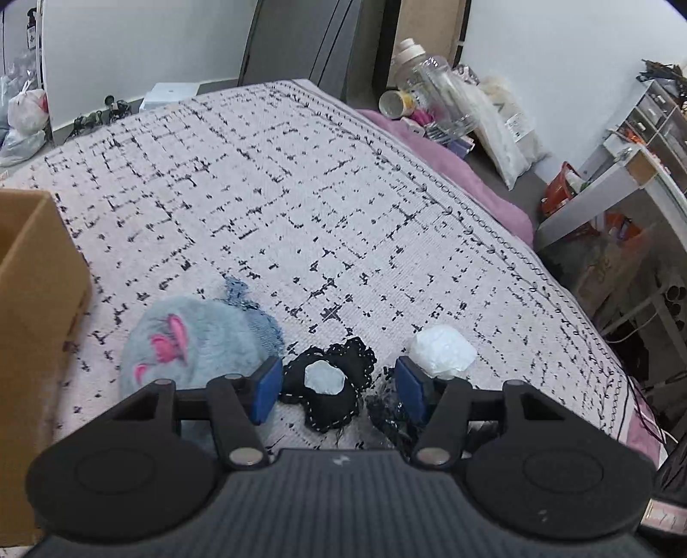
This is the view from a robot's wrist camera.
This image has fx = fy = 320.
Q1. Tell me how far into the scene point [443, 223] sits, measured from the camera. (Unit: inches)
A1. approximately 13.7in

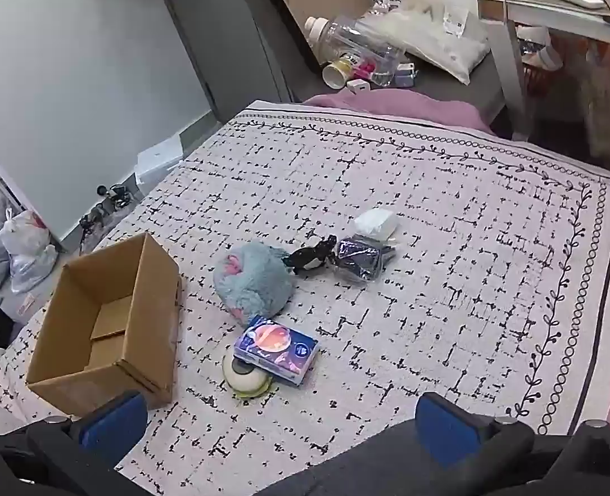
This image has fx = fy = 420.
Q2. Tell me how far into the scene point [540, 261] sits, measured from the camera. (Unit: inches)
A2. approximately 17.0in

